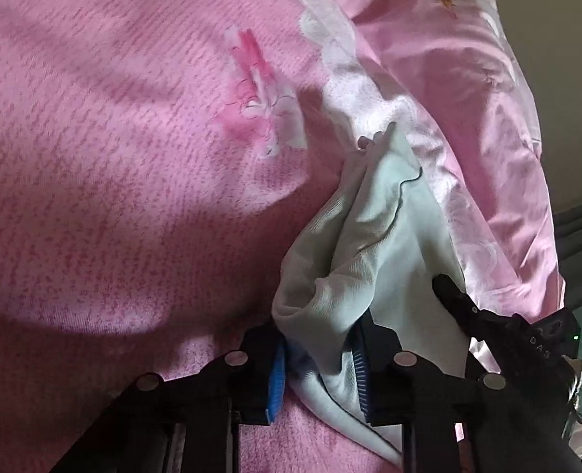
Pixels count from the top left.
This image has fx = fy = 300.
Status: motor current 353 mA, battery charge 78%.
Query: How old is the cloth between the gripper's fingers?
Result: Can't tell from the photo.
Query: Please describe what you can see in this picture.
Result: A pale, crumpled piece of fabric lies on pink bedding with a floral pattern. Black gripper parts reach in from the bottom and the right, close around the fabric. The light is dim, with shadows across the lower part of the scene.
Query: Give the depth of the pale garment at (371, 248) relative to the camera. Measure in centimeters. Roughly is fine.
Result: 11
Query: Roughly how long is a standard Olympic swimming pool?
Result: An Olympic swimming pool is 50 metres long.
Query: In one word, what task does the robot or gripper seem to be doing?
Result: Folding
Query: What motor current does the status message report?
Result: The reported motor current is 353 mA.
